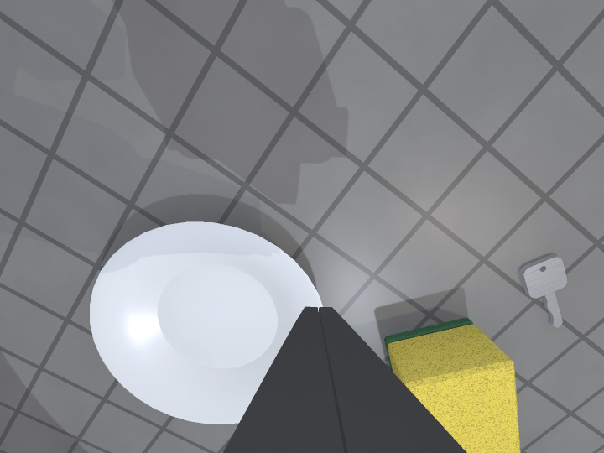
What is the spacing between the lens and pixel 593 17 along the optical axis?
128 millimetres

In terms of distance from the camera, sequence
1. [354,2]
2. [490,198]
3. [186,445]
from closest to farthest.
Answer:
[354,2]
[490,198]
[186,445]

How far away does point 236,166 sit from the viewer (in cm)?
14.8

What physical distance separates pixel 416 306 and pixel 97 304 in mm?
202

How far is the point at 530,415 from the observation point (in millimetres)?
198

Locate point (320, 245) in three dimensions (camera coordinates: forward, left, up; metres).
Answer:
(0.161, -0.012, -0.012)

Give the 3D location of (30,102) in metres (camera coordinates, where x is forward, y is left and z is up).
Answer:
(0.139, 0.150, 0.068)

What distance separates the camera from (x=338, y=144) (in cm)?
14.5

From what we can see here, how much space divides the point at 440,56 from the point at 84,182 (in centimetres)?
21.4

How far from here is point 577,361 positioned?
184 millimetres

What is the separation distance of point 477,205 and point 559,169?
0.161 feet

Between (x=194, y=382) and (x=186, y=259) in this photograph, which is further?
(x=194, y=382)

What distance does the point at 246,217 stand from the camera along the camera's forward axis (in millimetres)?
156

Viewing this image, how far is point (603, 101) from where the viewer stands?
0.455 ft

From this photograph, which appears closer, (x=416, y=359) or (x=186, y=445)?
(x=416, y=359)

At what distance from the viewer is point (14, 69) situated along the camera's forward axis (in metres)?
0.134

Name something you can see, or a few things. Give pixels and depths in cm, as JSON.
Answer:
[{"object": "plate", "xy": [196, 317], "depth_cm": 17.0}, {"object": "key", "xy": [545, 283], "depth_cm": 16.4}, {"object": "sponge", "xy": [460, 382], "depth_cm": 13.8}]

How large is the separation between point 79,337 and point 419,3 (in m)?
0.295
